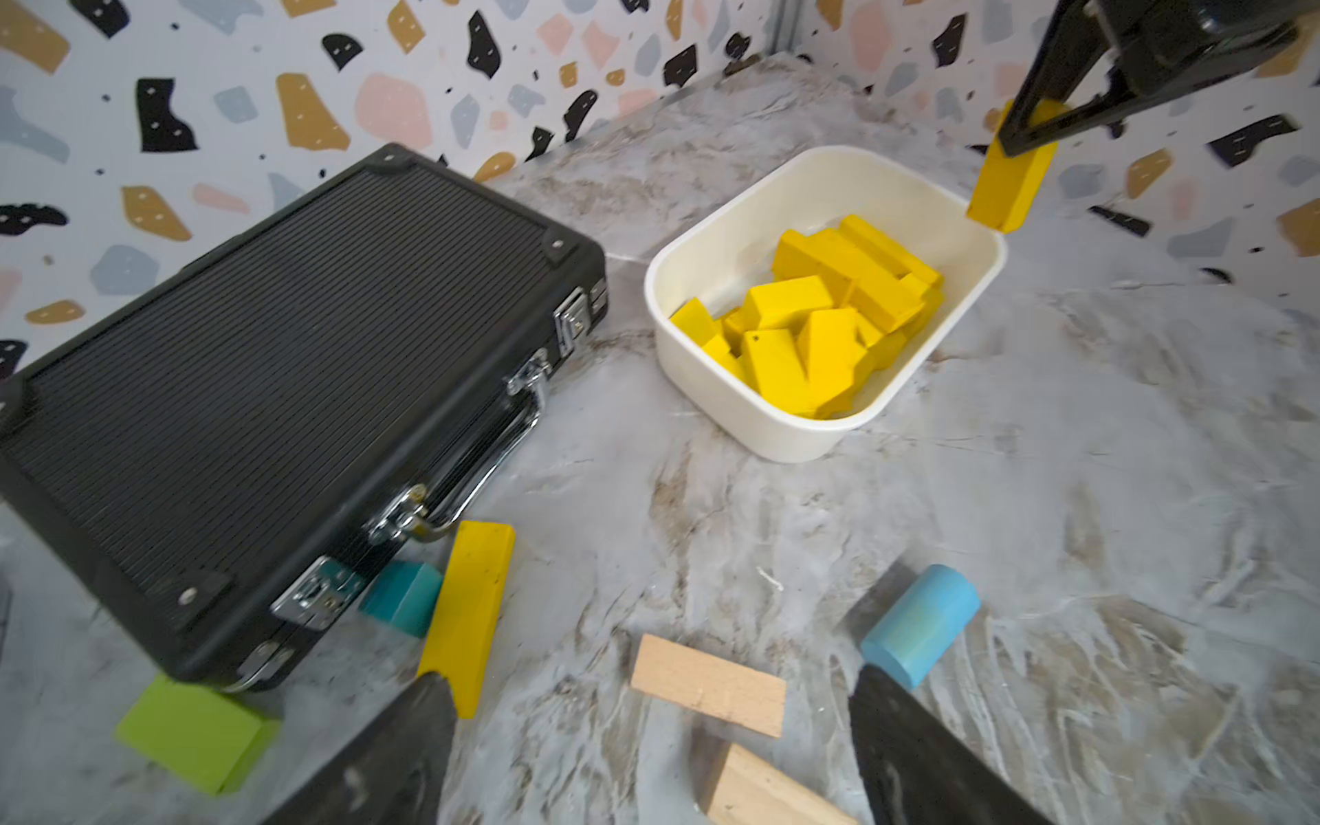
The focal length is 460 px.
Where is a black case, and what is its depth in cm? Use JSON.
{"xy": [286, 372], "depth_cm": 25.0}
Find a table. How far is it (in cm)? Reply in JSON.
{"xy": [1070, 464], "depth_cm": 31.2}
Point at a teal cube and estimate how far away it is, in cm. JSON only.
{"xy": [404, 595], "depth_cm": 22.1}
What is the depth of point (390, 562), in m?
0.255
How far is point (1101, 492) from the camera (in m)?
0.302
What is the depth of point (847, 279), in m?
0.306
